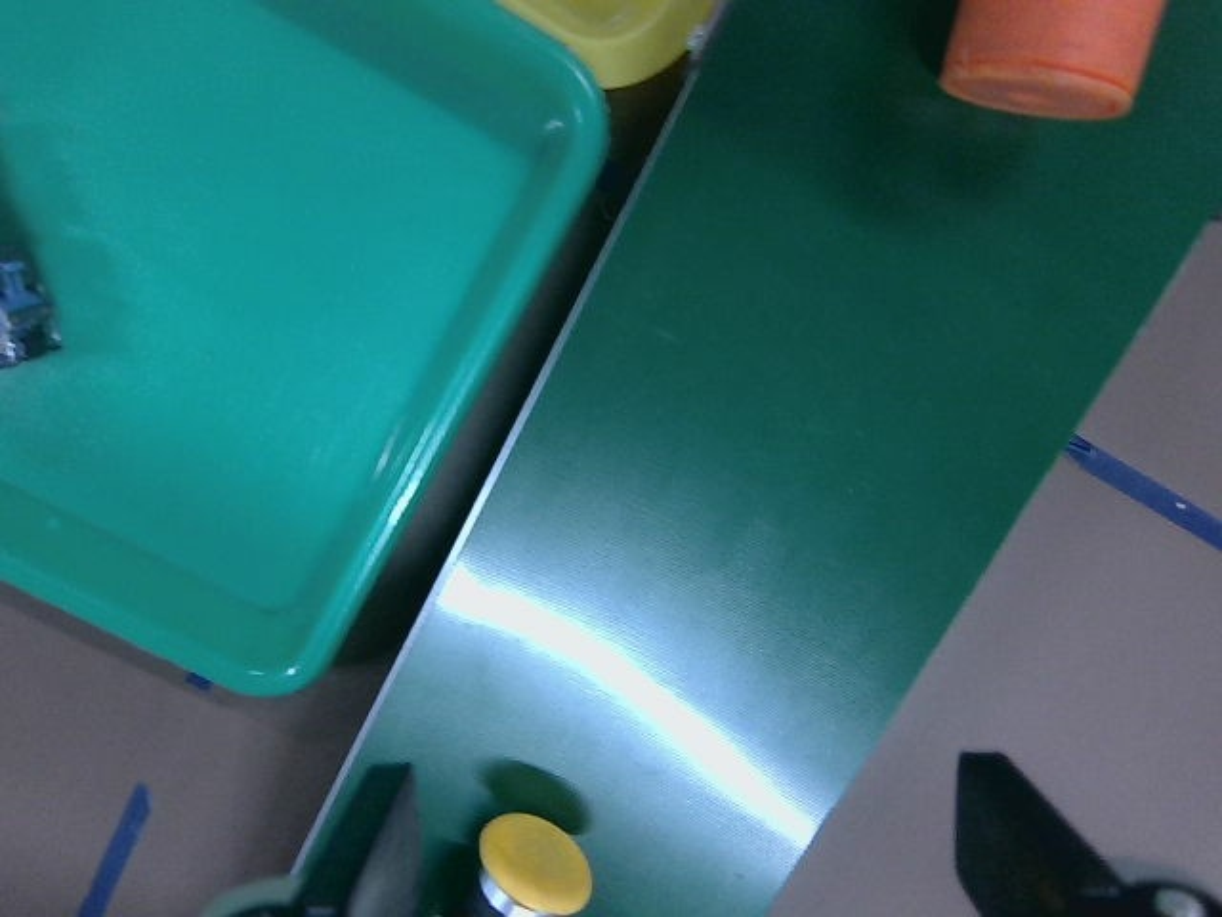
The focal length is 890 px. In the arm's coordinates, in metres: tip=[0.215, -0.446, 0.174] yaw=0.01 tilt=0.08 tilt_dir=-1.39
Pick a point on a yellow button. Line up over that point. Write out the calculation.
Yellow button: pixel (537, 864)
Going straight down, the gripper lands at: (649, 577)
Error right in the picture ≈ -0.036 m
Error up in the picture ≈ -0.083 m
Picture right, in the arm's axes = (cos(yaw), sin(yaw)) = (cos(0.01), sin(0.01)) = (1.000, 0.010)
Picture up, in the arm's axes = (-sin(yaw), cos(yaw)) = (-0.010, 1.000)
Move = error right × picture right + error up × picture up = -0.036 × (1.000, 0.010) + (-0.083) × (-0.010, 1.000) = (-0.035, -0.083) m
Target = tip + move = (0.215, -0.446) + (-0.035, -0.083) = (0.180, -0.529) m
Distance to move = √((-0.035)² + (-0.083)²) = 0.090 m
Lined up before the move (within 0.02 m)? 0.090 ≥ 0.02, so no
